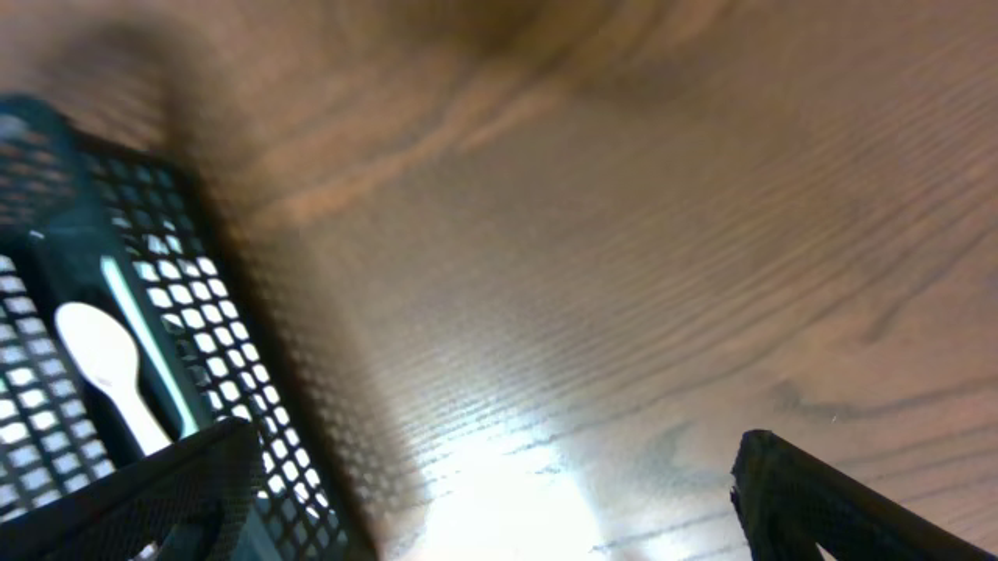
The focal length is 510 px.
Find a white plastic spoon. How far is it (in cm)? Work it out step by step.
Position in the image: (99, 342)
Opposite edges: (96, 386), (137, 362)
Span in pixels = √((137 − 96)² + (386 − 362)²) = 48 px
Actual span ≈ 2.7 cm
Distance from the camera = focal length × actual span ÷ span in pixels = 510 × 2.7 ÷ 48 = 28.7 cm
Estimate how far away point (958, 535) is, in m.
0.26
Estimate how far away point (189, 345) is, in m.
0.21
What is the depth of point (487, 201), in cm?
26.5
